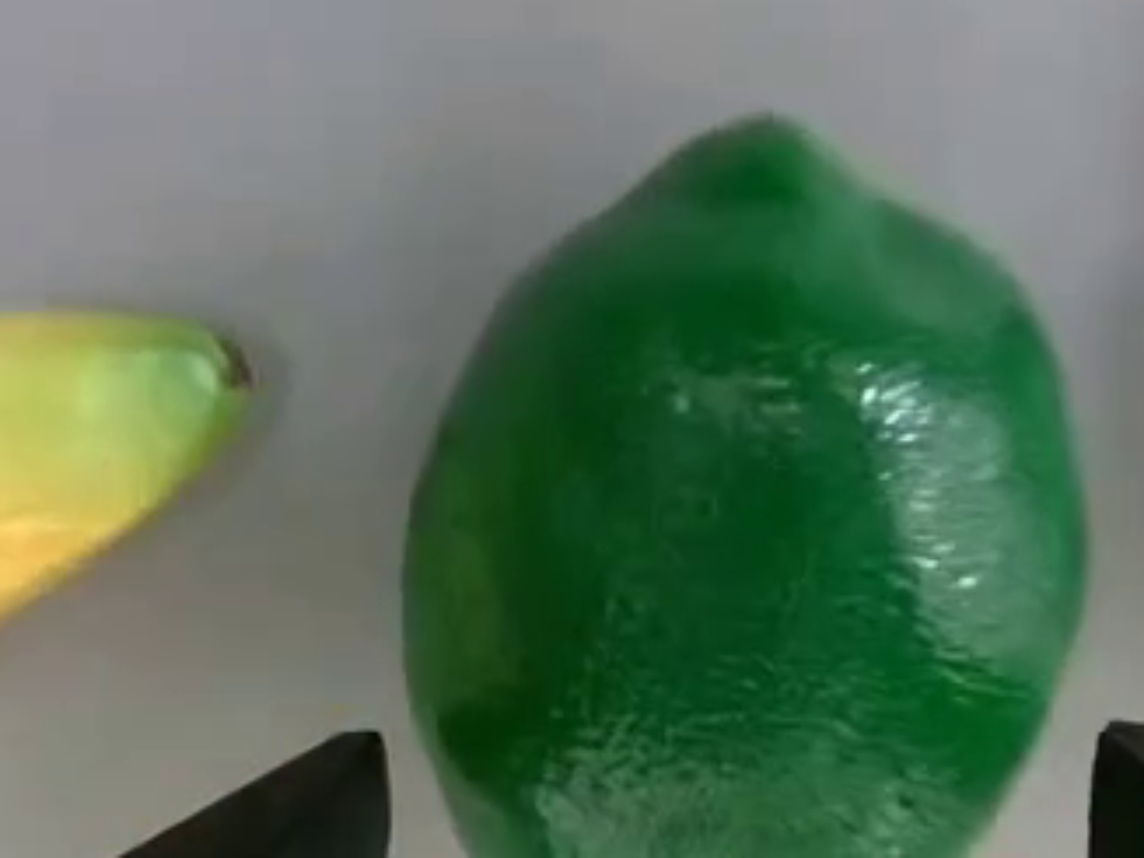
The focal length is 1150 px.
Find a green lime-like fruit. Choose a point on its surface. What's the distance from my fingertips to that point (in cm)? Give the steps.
Where the fingertips would meet: at (765, 794), depth ~ 10.9 cm
Green lime-like fruit: at (743, 555), depth ~ 9.1 cm
Ahead = object depth - fingertip depth = 9.1 - 10.9 = -1.8 cm
Right of the fingertips ~ -0.3 cm
Down from the fingertips ~ -2.2 cm
Straight-line distance = sqrt(ahead**2 + right**2 + down**2) = sqrt((-1.8)**2 + (-0.3)**2 + (-2.2)**2) = 2.9 cm
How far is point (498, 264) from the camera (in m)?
0.14
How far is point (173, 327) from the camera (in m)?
0.12
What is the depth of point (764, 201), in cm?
9.6
